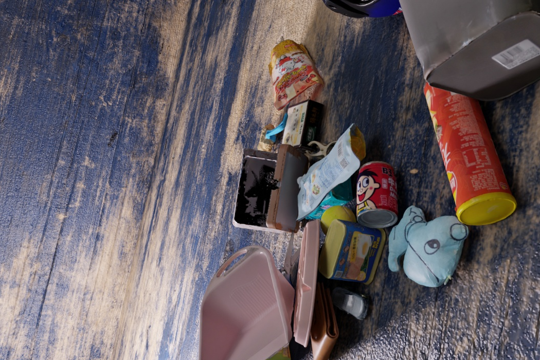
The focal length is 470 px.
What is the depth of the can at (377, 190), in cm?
77.3
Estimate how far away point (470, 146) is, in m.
0.594
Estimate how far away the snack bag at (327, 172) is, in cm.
86.4
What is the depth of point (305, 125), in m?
1.056
